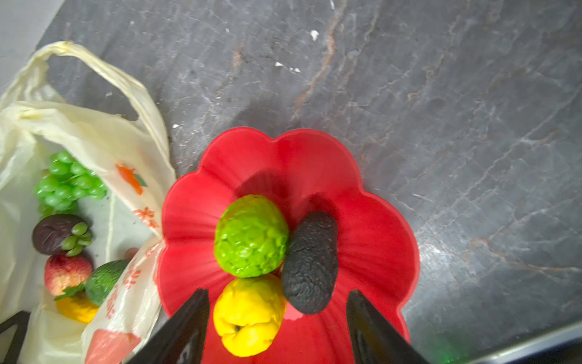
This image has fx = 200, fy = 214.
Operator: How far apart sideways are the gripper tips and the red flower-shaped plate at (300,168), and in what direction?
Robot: right: 1.0 inches
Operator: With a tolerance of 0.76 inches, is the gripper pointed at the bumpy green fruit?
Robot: no
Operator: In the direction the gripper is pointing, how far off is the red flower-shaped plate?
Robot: 5.0 inches
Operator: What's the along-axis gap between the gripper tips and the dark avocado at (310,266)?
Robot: 2.4 inches
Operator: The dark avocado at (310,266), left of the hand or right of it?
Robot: right
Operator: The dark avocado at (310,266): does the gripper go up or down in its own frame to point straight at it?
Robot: down
